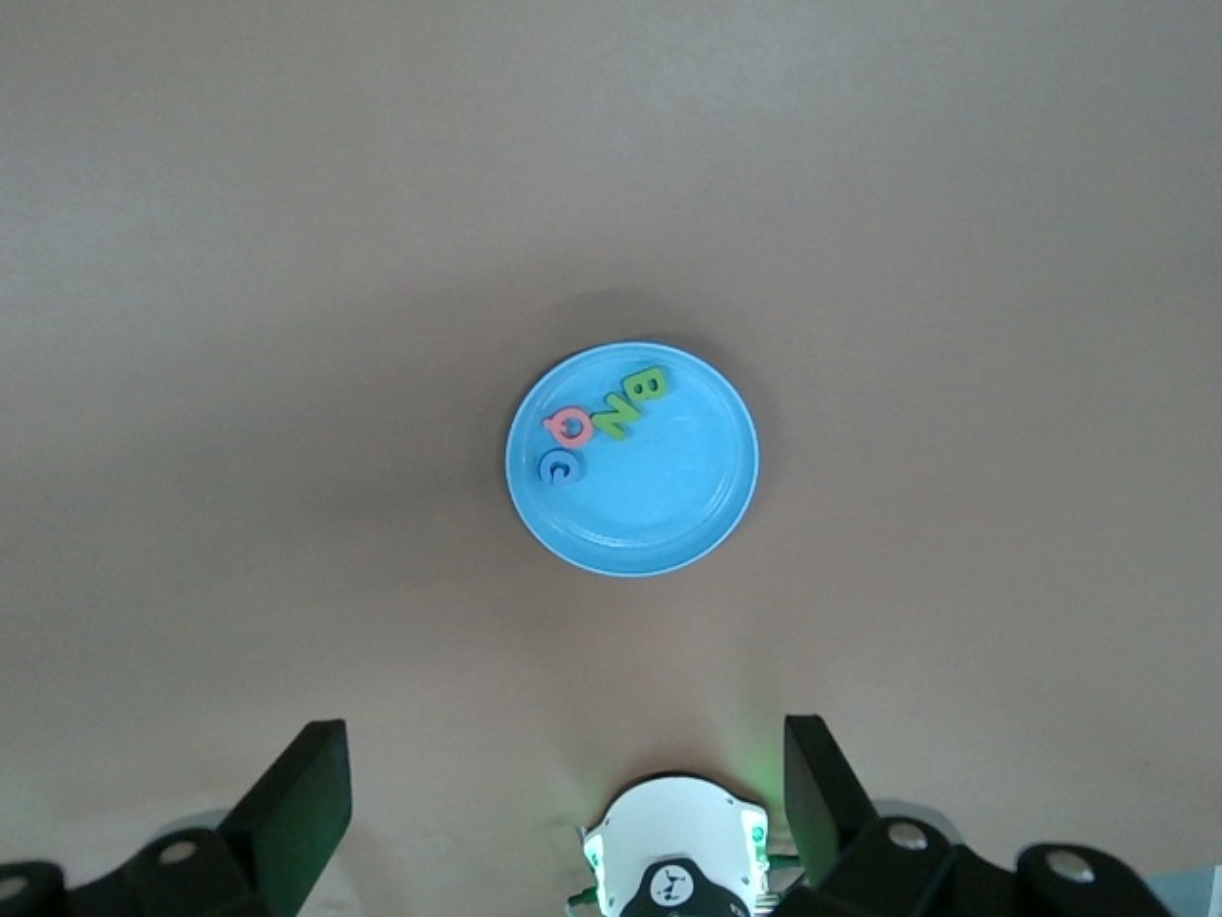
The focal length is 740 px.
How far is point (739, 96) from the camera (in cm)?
50.5
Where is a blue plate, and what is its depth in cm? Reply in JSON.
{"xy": [638, 472], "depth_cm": 60.3}
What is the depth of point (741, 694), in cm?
69.3
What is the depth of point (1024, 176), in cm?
52.5
